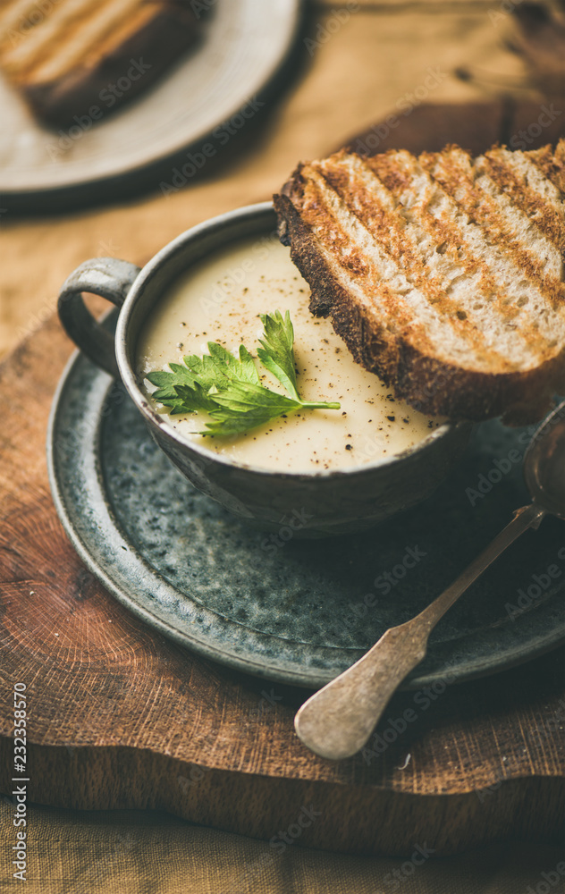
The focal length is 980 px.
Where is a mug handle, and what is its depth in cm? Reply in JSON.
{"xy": [80, 316], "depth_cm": 36.4}
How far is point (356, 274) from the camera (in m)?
0.334
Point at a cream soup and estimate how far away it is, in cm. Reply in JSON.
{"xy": [316, 358], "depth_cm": 33.9}
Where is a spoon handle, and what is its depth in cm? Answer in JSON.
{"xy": [389, 662], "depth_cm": 30.3}
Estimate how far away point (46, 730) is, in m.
0.314
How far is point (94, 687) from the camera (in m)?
0.325
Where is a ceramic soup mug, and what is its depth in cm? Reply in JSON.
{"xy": [209, 467], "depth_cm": 30.5}
